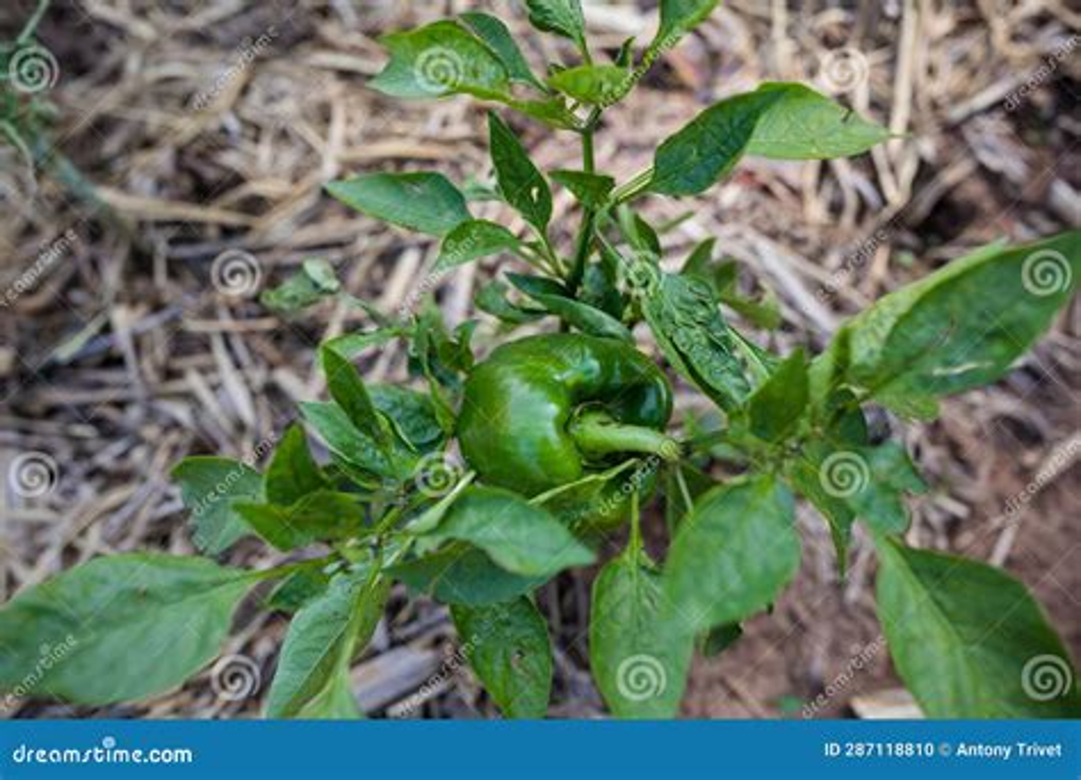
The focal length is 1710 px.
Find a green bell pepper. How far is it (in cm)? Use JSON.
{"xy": [562, 411], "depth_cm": 58.5}
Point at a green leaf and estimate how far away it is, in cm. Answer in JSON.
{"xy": [758, 135], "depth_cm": 59.3}
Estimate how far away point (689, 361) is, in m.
0.563
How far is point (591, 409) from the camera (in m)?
0.609
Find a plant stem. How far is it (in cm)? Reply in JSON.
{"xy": [589, 210], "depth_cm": 59.7}
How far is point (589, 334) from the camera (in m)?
0.615
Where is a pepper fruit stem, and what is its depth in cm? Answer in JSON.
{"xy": [619, 436], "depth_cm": 57.8}
